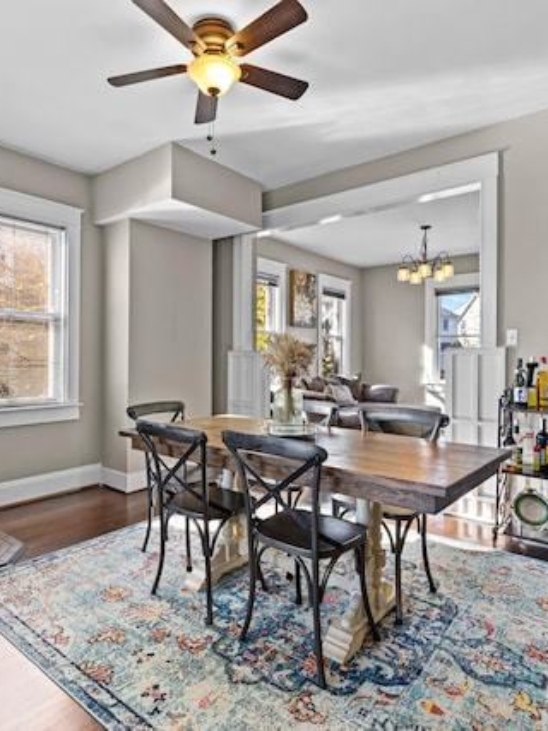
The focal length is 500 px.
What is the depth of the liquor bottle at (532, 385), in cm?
316.0
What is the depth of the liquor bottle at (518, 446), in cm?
315.8
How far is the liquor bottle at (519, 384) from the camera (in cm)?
317.6
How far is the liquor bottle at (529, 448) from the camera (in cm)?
314.6
